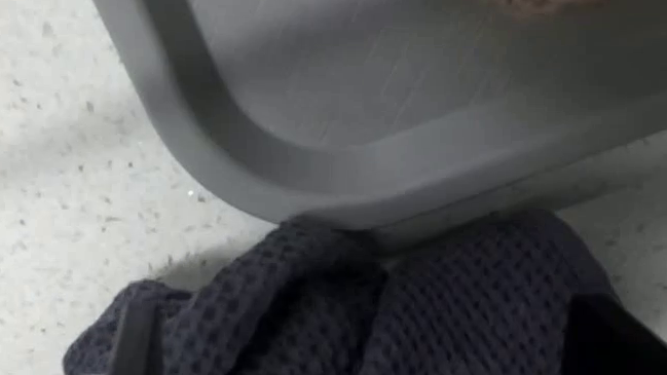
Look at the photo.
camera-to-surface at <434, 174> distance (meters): 0.220
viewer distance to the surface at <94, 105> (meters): 0.214
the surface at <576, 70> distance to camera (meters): 0.225
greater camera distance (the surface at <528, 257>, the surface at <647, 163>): surface at <647, 163>
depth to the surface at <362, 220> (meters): 0.220
